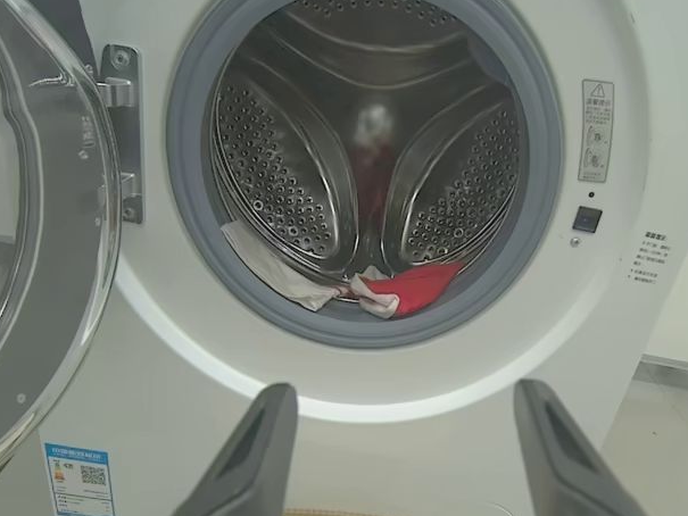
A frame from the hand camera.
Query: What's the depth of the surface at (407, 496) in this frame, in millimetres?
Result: 512 mm.
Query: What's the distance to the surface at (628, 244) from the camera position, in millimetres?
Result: 417 mm.
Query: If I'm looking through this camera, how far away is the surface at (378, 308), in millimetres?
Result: 501 mm.
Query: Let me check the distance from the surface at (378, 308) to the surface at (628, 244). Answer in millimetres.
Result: 213 mm.
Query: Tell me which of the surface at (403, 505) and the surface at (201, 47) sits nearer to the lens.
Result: The surface at (201, 47).
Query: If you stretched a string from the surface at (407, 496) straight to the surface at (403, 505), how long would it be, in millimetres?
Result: 13 mm.
